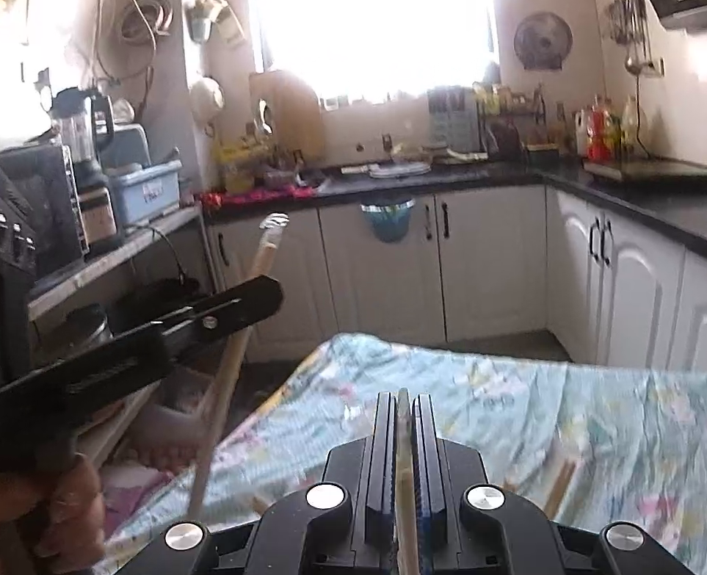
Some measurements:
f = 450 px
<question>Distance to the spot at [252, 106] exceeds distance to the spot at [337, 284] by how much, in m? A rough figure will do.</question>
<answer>0.3 metres</answer>
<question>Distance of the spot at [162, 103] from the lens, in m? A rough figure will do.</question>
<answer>1.7 metres</answer>
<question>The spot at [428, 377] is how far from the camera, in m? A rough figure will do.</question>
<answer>0.7 metres</answer>
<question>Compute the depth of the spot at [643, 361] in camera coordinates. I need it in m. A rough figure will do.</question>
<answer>1.0 metres</answer>
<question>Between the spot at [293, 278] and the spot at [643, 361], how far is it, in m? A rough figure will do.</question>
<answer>1.2 metres</answer>
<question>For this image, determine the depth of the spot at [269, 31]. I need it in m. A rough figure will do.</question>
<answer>1.9 metres</answer>
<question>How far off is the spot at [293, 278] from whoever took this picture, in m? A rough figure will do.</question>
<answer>1.7 metres</answer>
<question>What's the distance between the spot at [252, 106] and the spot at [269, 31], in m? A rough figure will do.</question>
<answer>0.4 metres</answer>
